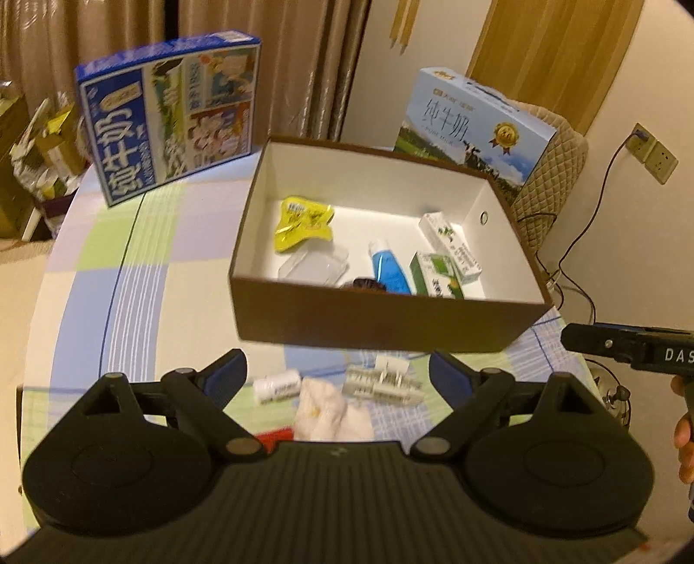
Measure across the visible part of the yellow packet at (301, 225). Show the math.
Actual size ~ 7.9 cm
Edges: (277, 224), (331, 228)
Size in pixels = sqrt((331 - 277)**2 + (228 - 224)**2) = 54 px
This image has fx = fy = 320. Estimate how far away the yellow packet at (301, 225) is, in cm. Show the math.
Distance from the camera = focal length * actual size / size in pixels = 320 * 7.9 / 54 = 46.8 cm
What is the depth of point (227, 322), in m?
0.36
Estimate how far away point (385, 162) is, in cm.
44.1
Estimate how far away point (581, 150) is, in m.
0.70
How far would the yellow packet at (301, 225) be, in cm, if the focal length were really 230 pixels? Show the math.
Distance from the camera = focal length * actual size / size in pixels = 230 * 7.9 / 54 = 33.6 cm
